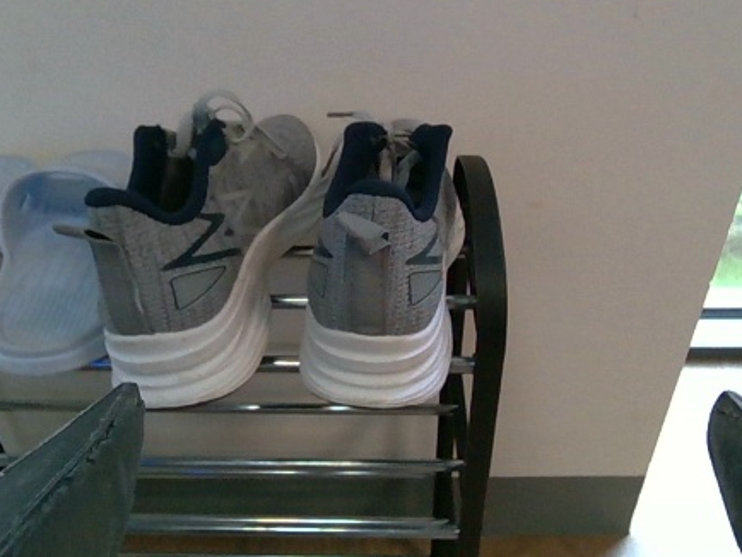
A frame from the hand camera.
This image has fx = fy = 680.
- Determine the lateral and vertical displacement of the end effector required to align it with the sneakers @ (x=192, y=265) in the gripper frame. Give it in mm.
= left by 97; down by 102
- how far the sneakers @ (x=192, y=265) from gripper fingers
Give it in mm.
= 254
